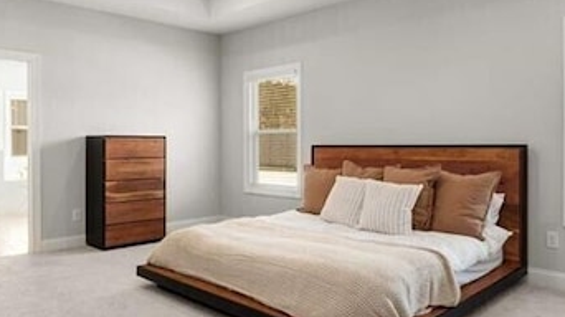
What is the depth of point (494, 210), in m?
3.892
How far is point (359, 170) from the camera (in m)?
4.623
